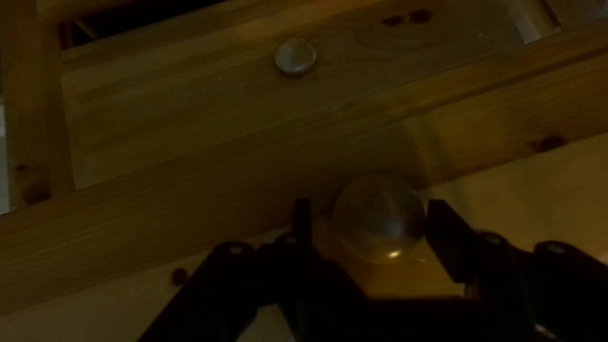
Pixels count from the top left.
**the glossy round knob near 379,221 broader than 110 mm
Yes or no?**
No.

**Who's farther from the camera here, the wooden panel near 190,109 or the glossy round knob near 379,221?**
The wooden panel.

